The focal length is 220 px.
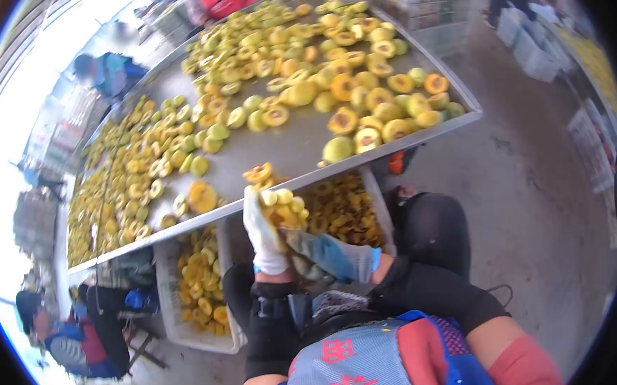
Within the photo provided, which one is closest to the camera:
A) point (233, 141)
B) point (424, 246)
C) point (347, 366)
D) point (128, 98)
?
point (347, 366)

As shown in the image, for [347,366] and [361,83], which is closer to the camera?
[347,366]

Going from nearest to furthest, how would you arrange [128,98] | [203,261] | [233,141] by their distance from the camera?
[233,141] < [203,261] < [128,98]

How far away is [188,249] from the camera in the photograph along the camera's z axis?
2.581ft

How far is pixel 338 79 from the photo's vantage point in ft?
1.51

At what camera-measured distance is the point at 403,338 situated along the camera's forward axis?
19.7cm

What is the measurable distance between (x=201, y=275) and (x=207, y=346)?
0.939ft

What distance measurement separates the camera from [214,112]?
588mm

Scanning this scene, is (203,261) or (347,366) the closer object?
(347,366)

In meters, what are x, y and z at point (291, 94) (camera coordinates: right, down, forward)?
(-0.041, -0.246, 0.505)

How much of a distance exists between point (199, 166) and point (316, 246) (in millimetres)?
422

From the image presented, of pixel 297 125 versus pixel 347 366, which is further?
pixel 297 125

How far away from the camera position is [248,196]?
1.073 ft

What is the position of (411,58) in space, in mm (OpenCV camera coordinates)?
(306, -387, 490)

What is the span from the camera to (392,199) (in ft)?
2.62

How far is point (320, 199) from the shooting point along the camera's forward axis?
0.66 metres

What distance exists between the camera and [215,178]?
1.809ft

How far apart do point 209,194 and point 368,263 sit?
0.39m

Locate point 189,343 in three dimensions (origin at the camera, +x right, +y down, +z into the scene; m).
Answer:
(-0.441, 0.579, 0.577)

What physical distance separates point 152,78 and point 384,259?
4.720 feet

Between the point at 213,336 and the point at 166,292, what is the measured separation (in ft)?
0.84

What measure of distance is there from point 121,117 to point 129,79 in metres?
0.41

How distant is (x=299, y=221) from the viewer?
34.6 cm
